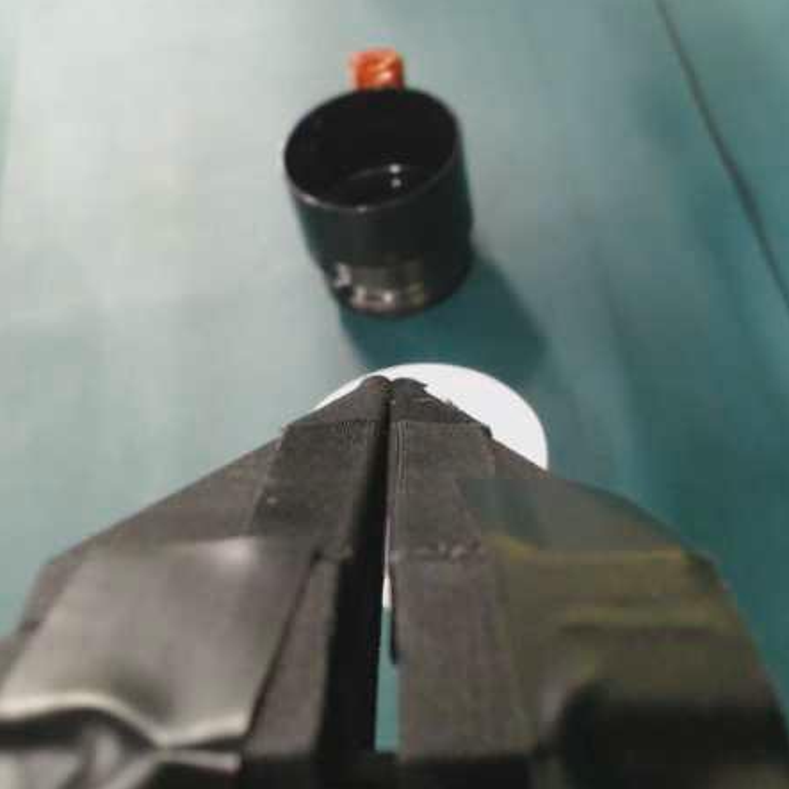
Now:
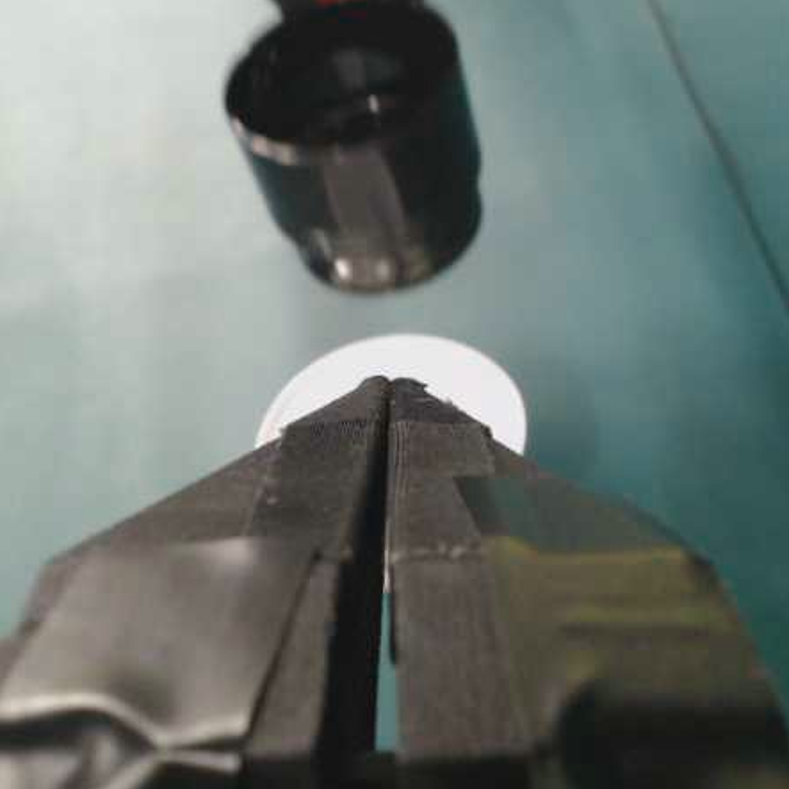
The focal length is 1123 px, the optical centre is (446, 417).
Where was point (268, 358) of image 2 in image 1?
[290, 380]
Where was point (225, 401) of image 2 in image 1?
[247, 420]
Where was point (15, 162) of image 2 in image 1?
[44, 183]
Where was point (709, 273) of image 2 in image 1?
[723, 312]
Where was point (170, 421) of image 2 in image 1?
[193, 437]
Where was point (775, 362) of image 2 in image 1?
[786, 399]
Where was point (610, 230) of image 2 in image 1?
[626, 268]
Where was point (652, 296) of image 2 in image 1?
[667, 332]
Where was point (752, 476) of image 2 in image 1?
[763, 508]
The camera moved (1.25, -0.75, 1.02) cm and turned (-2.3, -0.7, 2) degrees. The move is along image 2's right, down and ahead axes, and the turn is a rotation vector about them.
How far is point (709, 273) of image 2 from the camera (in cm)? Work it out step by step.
Same point in image 1: (723, 312)
Lens distortion: small
With the camera's turn undone = (723, 312) rotated by (2.3, 0.7, -2) degrees = (734, 256)
Disparity in x = 734 - 709 = 25 px
Pixels from centre = 734 - 446 = 288 px
Depth = (focal length * move right - pixels from centre * move ahead) / disparity = (1123 * 1.25 - 288 * 1.02) / 25 = (1403.75 - 293.76) / 25 = 1109.99 / 25 = 44.4 cm
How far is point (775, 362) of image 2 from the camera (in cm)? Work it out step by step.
Same point in image 1: (786, 399)
Lens distortion: small
With the camera's turn undone = (786, 399) rotated by (2.3, 0.7, -2) degrees = (800, 342)
Disparity in x = 800 - 775 = 25 px
Pixels from centre = 800 - 446 = 354 px
Depth = (focal length * move right - pixels from centre * move ahead) / disparity = (1123 * 1.25 - 354 * 1.02) / 25 = (1403.75 - 361.08) / 25 = 1042.67 / 25 = 41.7 cm
